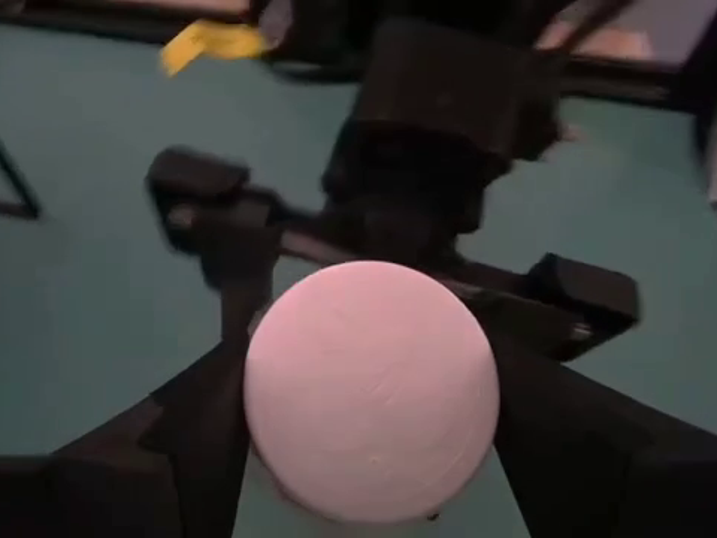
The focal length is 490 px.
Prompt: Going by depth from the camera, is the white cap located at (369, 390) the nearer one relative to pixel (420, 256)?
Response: Yes

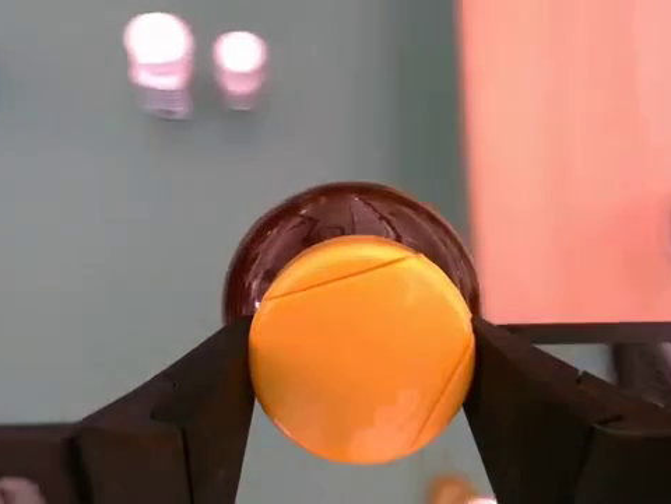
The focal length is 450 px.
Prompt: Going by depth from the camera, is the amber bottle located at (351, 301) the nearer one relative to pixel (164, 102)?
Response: Yes

